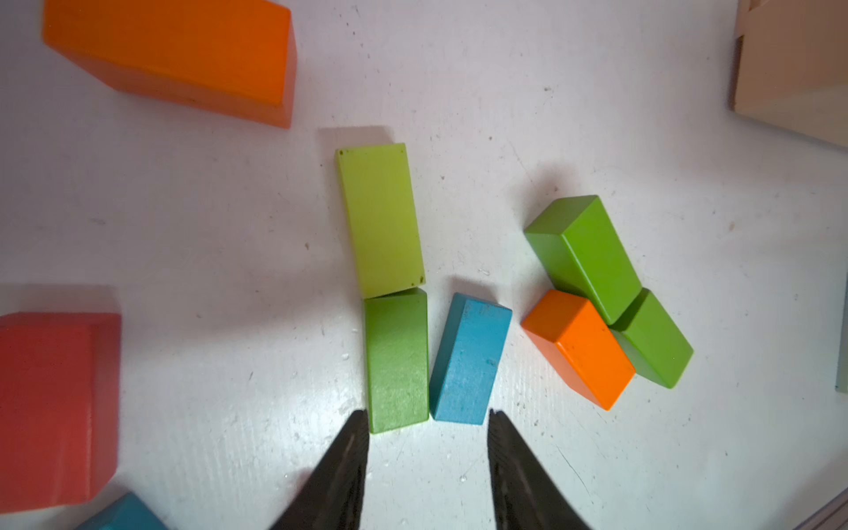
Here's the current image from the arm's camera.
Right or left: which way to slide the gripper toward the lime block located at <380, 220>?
Left.

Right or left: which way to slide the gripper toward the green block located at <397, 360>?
Left.

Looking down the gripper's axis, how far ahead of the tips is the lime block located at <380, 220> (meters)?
0.060 meters.

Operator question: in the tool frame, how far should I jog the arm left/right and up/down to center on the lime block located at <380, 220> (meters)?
0.019 meters left; 0.044 meters up.

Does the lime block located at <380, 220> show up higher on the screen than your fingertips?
Yes.

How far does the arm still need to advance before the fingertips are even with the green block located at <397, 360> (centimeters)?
4.2 centimeters.

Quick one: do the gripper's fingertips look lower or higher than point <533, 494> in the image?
Higher.

